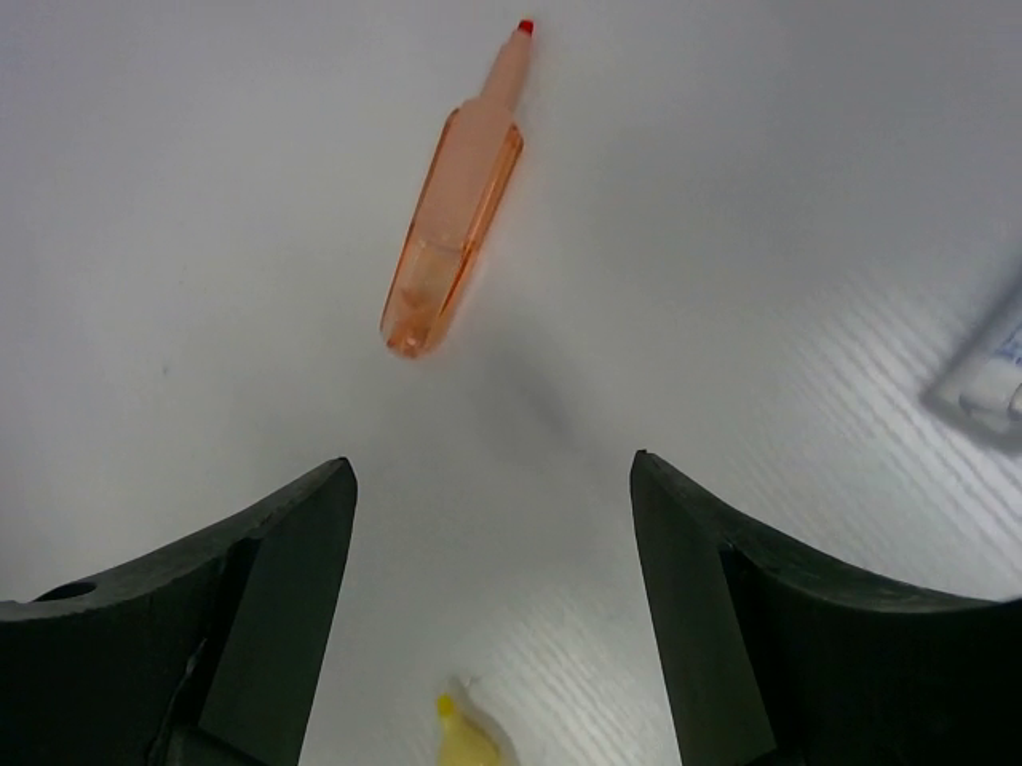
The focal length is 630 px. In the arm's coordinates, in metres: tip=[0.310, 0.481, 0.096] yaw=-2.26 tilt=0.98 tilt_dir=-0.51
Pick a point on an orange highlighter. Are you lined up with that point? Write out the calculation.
Orange highlighter: pixel (481, 142)
Spot straight below the gripper: (547, 460)
Gap right in the image ≈ -0.015 m
Gap up in the image ≈ 0.100 m
Image right, in the arm's axes = (cos(yaw), sin(yaw)) = (cos(-2.26), sin(-2.26)) = (-0.636, -0.772)
Image up, in the arm's axes = (-sin(yaw), cos(yaw)) = (0.772, -0.636)
Move = gap right × image right + gap up × image up = -0.015 × (-0.636, -0.772) + 0.100 × (0.772, -0.636) = (0.087, -0.052) m
Target = tip + move = (0.310, 0.481) + (0.087, -0.052) = (0.397, 0.429) m
Length of the move = √(0.087² + (-0.052)²) = 0.101 m
Lined up (within 0.02 m)? 0.101 ≥ 0.02, so no
